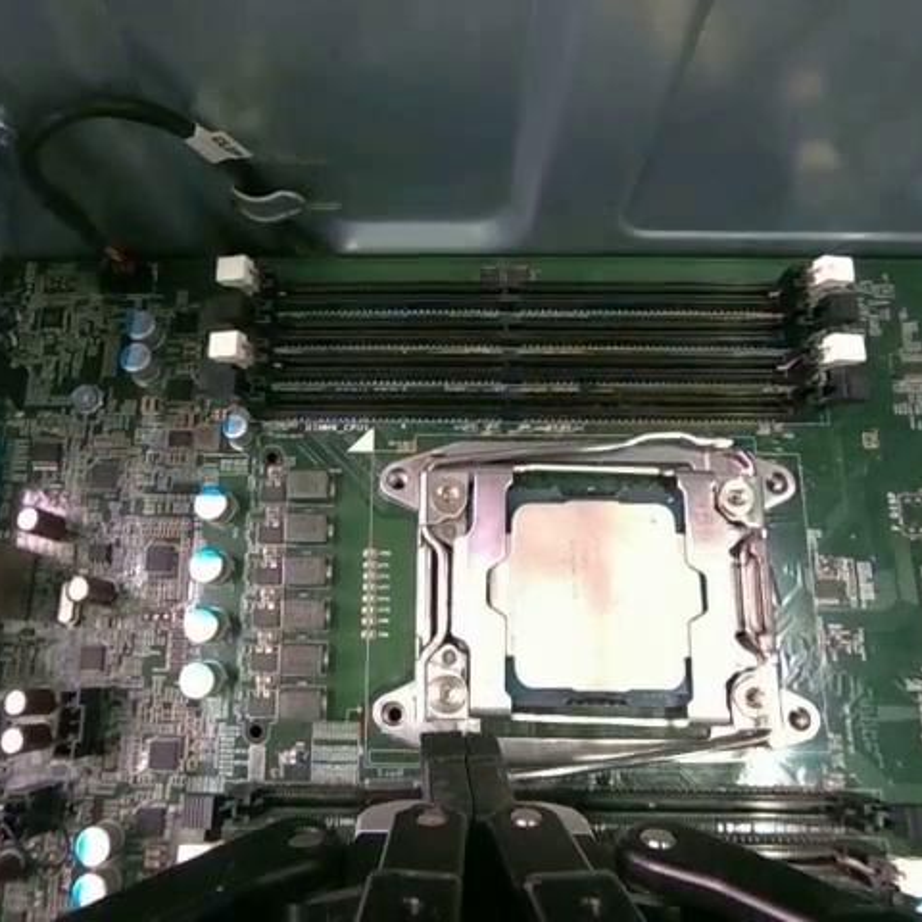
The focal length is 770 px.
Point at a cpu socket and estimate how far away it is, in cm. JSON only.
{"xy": [596, 600], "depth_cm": 17.5}
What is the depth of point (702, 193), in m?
0.18
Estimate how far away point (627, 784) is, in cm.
17.0
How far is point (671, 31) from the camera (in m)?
0.14
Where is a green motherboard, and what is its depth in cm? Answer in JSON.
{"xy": [903, 538], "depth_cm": 18.5}
